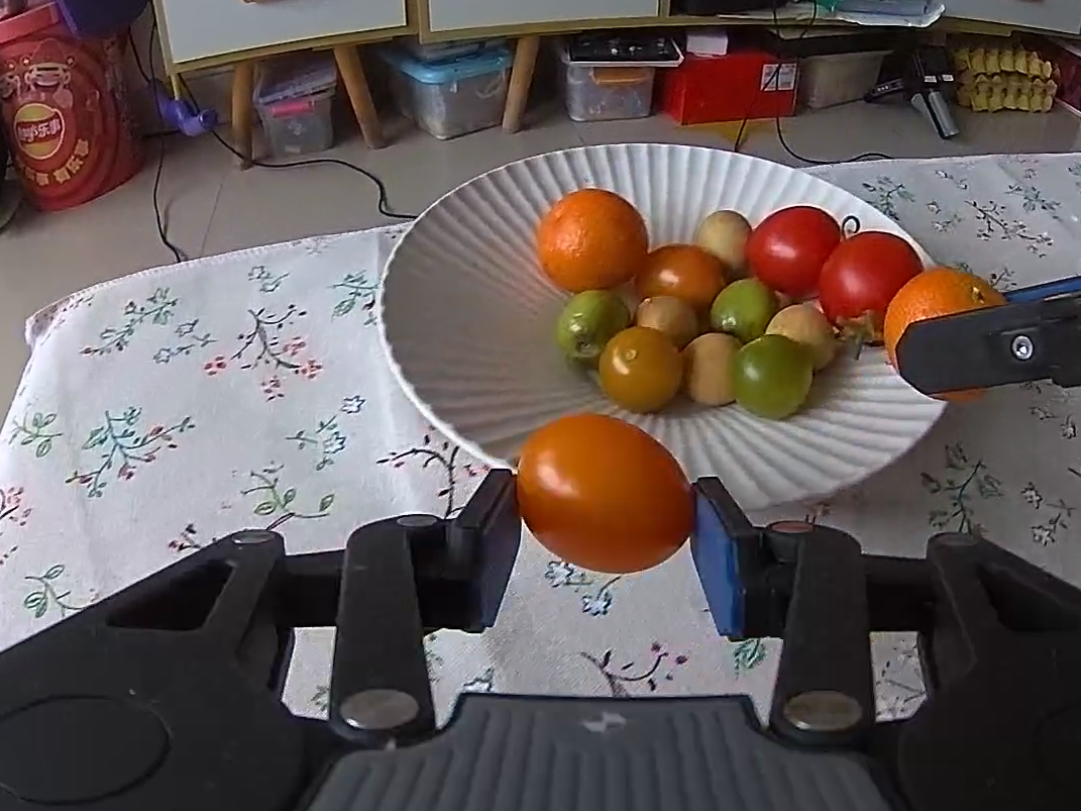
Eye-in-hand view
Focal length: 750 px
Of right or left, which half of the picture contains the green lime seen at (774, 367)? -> right
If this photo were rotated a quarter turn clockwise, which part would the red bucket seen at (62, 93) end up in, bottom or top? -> top
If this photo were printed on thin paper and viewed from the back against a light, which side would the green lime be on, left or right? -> left
